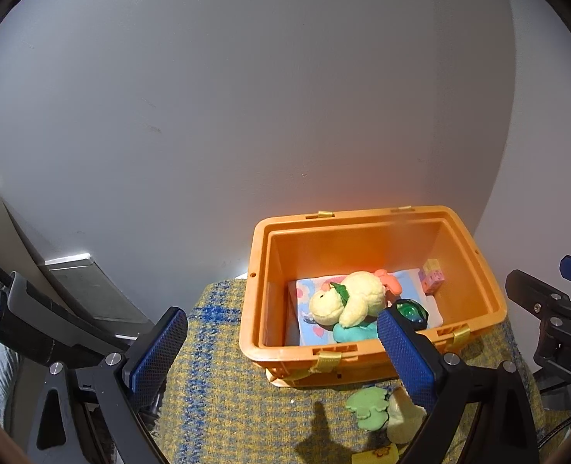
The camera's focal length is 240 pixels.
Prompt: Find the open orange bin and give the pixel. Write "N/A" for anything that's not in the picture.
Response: column 478, row 280

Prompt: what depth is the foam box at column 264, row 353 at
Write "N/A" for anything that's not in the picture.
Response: N/A

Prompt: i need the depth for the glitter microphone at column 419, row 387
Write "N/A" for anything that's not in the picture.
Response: N/A

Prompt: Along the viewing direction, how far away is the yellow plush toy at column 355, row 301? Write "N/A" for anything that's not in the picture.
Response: Approx. 290mm

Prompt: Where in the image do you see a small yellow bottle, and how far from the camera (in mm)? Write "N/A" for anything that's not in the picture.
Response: N/A

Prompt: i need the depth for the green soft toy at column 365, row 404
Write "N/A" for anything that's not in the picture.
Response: Approx. 226mm

